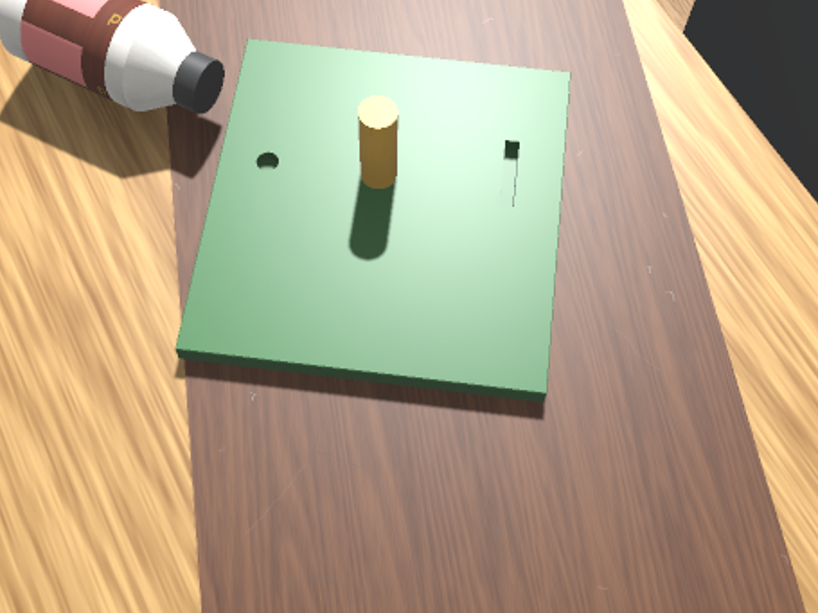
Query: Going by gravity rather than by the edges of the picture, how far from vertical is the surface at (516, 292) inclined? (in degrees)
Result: 90
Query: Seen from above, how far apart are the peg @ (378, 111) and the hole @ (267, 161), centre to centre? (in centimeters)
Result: 6
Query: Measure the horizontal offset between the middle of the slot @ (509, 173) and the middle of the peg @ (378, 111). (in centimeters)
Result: 7
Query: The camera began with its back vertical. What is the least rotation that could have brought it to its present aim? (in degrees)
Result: 63
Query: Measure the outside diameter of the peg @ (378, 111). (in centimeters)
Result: 2
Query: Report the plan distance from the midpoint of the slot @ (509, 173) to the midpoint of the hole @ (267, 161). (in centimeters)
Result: 13
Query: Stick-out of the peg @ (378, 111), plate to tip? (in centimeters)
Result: 5
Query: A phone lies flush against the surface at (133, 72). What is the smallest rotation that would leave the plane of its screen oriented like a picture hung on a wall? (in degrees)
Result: 31
